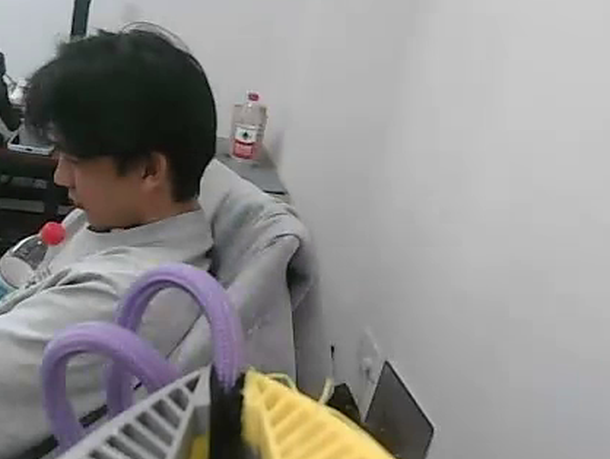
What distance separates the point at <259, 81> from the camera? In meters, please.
Approximately 2.241 m.
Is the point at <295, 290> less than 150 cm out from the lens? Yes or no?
Yes.
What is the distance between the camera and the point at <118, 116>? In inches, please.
Approximately 29.9 in.
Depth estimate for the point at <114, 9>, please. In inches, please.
Approximately 82.3 in.
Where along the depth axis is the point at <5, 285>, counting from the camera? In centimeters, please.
Approximately 92.8 cm.
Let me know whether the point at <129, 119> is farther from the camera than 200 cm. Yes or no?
No.
